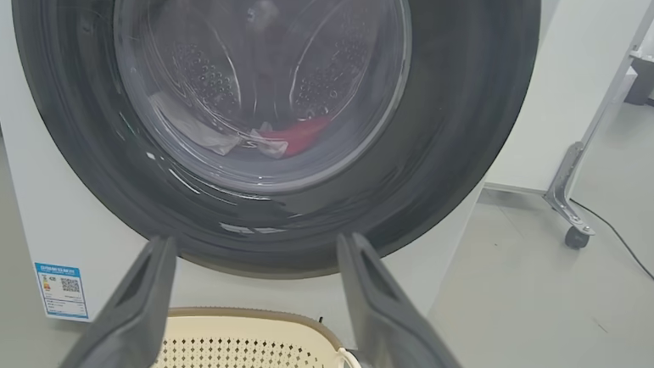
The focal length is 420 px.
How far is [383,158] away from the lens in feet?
1.364

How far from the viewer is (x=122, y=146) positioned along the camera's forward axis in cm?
36.3

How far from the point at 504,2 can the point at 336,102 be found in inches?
6.24

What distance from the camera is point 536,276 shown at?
3.156ft

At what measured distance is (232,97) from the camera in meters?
0.418

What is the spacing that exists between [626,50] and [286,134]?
0.870 metres

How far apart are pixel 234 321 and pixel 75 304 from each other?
0.216m

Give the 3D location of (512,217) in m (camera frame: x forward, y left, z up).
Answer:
(1.166, -0.472, -0.088)

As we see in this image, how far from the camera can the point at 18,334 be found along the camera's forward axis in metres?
0.504

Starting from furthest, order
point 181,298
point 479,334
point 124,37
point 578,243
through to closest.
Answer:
point 578,243
point 479,334
point 181,298
point 124,37

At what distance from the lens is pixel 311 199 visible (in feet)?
1.405

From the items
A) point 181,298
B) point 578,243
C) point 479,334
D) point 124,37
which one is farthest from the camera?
point 578,243

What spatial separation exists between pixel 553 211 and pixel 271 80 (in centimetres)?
106.6

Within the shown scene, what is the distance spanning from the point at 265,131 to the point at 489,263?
27.89 inches

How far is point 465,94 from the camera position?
0.380 metres

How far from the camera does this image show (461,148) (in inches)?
14.85

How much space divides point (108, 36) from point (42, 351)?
1.449 feet

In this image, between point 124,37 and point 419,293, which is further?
point 419,293

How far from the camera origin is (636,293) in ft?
3.199

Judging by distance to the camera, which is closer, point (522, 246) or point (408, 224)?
point (408, 224)

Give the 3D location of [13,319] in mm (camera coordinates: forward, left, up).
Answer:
(520, 448, -196)

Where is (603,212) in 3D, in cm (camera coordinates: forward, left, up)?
(128.9, -76.1, -8.1)
